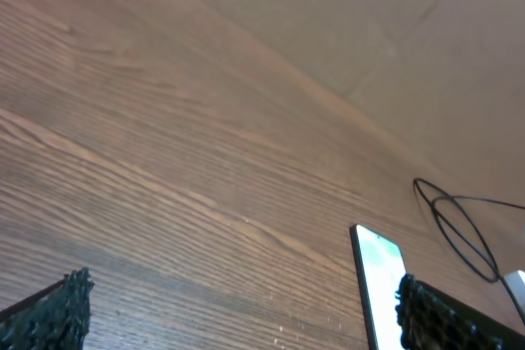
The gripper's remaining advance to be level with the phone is 7.3 inches.
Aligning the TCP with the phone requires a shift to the right.
